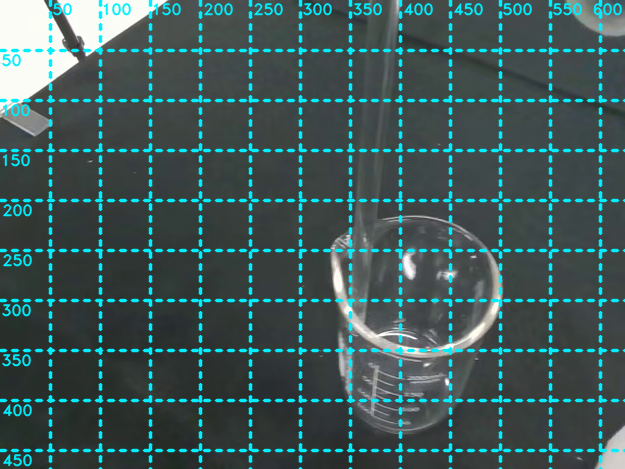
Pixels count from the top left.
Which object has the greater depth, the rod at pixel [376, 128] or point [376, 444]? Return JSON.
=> {"value": "rod at pixel [376, 128]"}
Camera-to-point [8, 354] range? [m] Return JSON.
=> {"value_m": 0.339}
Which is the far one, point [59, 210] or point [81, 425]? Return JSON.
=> {"value": "point [59, 210]"}
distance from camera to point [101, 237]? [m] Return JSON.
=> {"value_m": 0.390}
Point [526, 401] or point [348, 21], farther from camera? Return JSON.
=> {"value": "point [348, 21]"}
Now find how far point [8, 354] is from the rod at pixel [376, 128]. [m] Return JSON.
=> {"value_m": 0.286}
